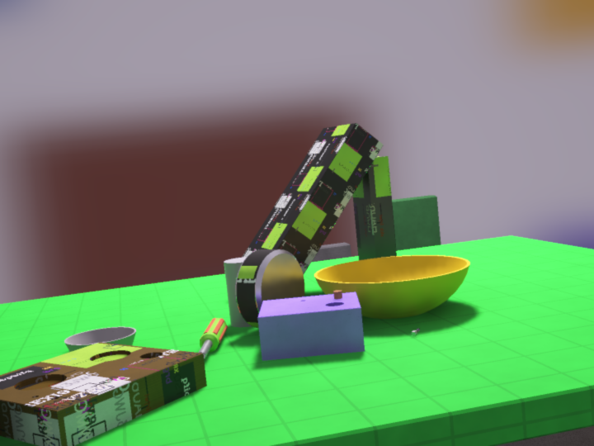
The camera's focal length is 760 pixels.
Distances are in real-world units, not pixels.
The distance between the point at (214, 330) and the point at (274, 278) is 0.087 m.
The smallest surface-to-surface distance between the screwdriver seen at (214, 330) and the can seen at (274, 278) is 0.020 m.
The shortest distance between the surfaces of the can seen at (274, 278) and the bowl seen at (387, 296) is 0.012 m.
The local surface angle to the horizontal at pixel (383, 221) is 90 deg.
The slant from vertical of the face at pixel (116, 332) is 21 deg.
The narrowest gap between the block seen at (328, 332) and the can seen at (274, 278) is 0.010 m.
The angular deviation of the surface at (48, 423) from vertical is 0 deg.
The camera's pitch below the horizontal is 5 deg.
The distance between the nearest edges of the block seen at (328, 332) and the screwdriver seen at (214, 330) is 0.044 m.
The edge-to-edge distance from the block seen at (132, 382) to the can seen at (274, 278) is 0.141 m.
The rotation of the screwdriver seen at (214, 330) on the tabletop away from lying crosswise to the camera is 88 deg.
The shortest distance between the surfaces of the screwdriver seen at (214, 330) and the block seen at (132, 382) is 0.032 m.
